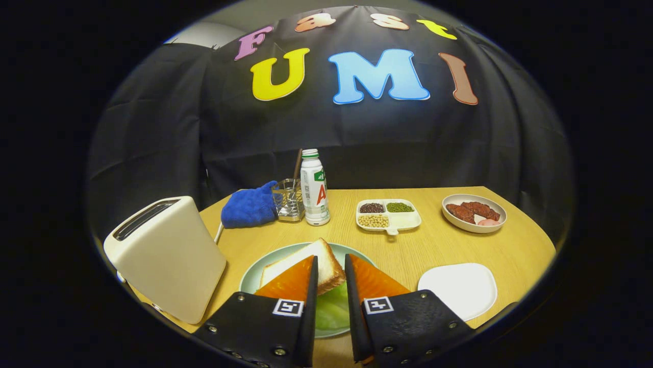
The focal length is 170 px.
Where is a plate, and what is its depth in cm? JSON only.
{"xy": [250, 280], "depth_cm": 19.9}
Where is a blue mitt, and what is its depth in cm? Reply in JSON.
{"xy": [248, 211], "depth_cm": 40.6}
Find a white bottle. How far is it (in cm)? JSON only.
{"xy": [314, 178], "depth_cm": 37.5}
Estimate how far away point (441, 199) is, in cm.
48.3
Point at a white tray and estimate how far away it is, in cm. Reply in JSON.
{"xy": [402, 220], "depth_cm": 38.1}
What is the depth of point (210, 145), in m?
0.745
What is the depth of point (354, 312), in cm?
6.2
